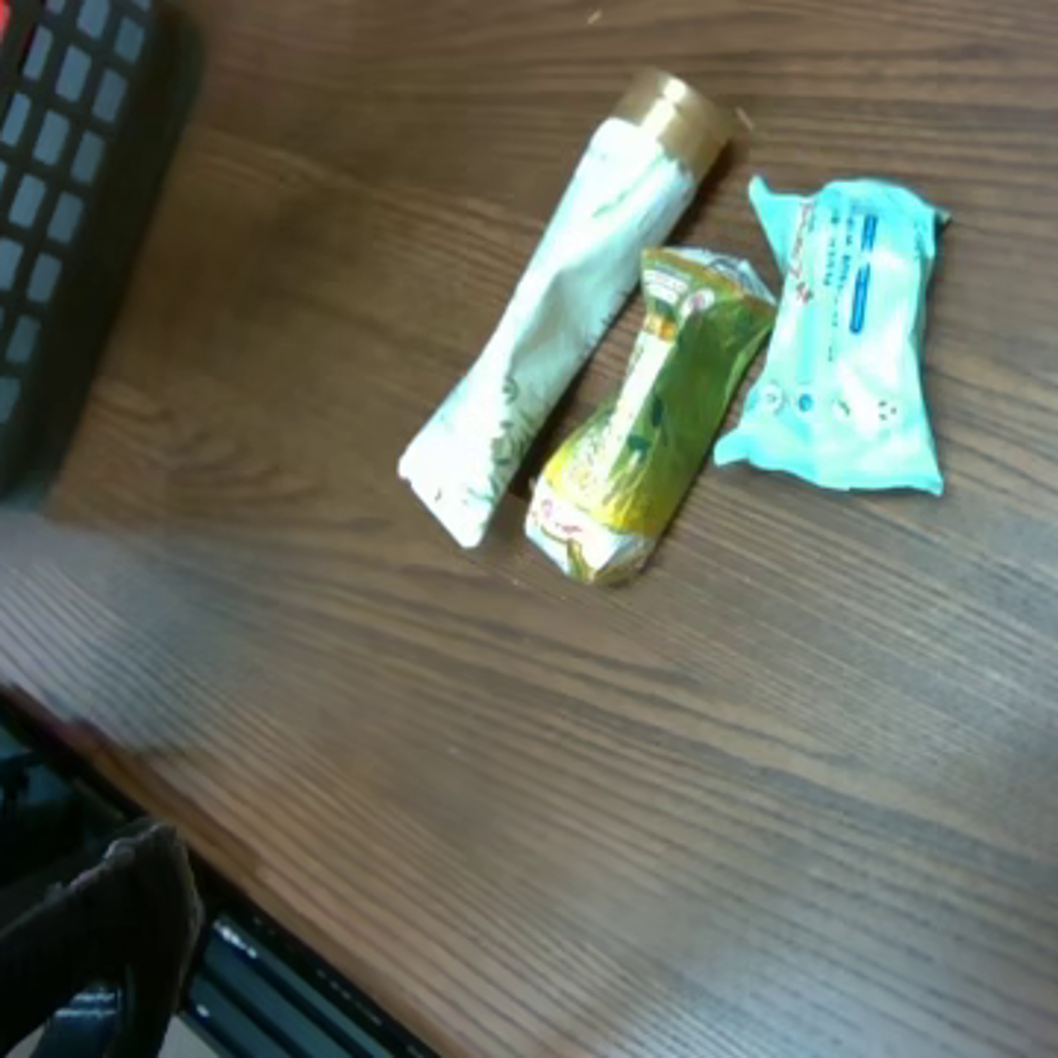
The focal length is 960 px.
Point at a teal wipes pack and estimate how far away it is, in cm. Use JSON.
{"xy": [836, 421], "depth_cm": 35.9}
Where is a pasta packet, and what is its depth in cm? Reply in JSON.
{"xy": [627, 465], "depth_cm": 37.0}
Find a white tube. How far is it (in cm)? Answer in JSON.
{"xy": [650, 151], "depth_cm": 39.4}
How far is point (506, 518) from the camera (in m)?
0.447
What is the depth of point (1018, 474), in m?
0.355
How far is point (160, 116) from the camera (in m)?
0.564
